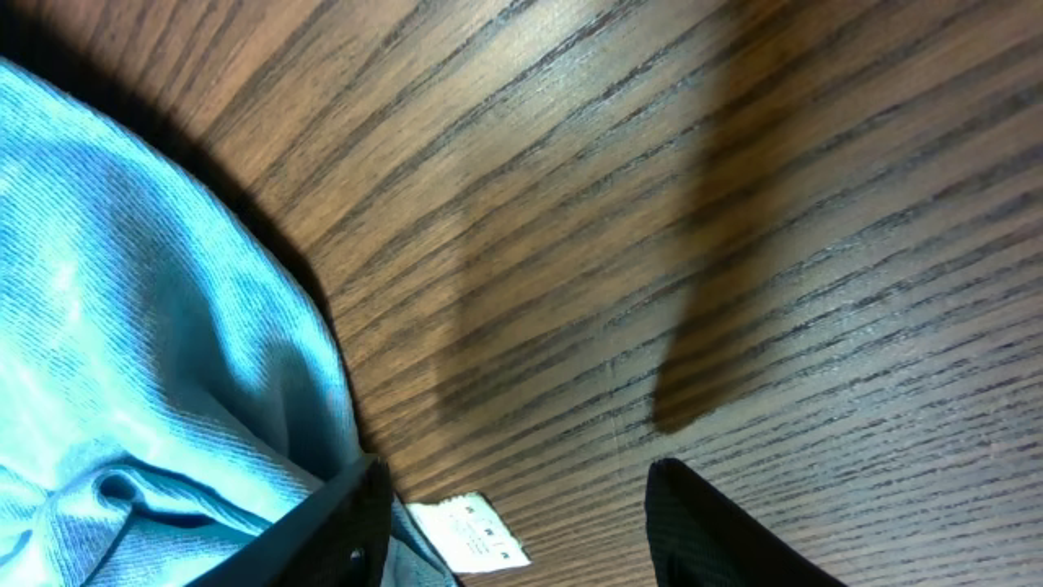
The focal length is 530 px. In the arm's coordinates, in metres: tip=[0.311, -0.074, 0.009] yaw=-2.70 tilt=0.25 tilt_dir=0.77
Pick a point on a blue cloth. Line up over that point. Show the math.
Blue cloth: pixel (180, 421)
Where the gripper would land: (537, 418)
Gap right in the image: about -0.061 m
Gap up in the image: about 0.010 m
Image right, in the arm's axes = (cos(yaw), sin(yaw)) = (cos(-2.70), sin(-2.70)) = (-0.904, -0.427)
Image up, in the arm's axes = (-sin(yaw), cos(yaw)) = (0.427, -0.904)
Move = gap right * image right + gap up * image up = -0.061 * (-0.904, -0.427) + 0.010 * (0.427, -0.904) = (0.059, 0.017) m
Goal = tip + move = (0.311, -0.074) + (0.059, 0.017) = (0.370, -0.057) m
Distance to move = sqrt(0.059^2 + 0.017^2) = 0.061 m
Lined up before moving (within 0.02 m)? 0.061 >= 0.02, so no
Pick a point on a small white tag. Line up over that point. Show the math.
Small white tag: pixel (462, 524)
Where the gripper would land: (537, 418)
Gap right in the image: about -0.019 m
Gap up in the image: about -0.040 m
Image right, in the arm's axes = (cos(yaw), sin(yaw)) = (cos(-2.70), sin(-2.70)) = (-0.904, -0.427)
Image up, in the arm's axes = (-sin(yaw), cos(yaw)) = (0.427, -0.904)
Move = gap right * image right + gap up * image up = -0.019 * (-0.904, -0.427) + (-0.040) * (0.427, -0.904) = (0.000, 0.044) m
Goal = tip + move = (0.311, -0.074) + (0.000, 0.044) = (0.311, -0.030) m
Distance to move = sqrt(0.000^2 + 0.044^2) = 0.044 m
Lined up before moving (within 0.02 m)? 0.044 >= 0.02, so no
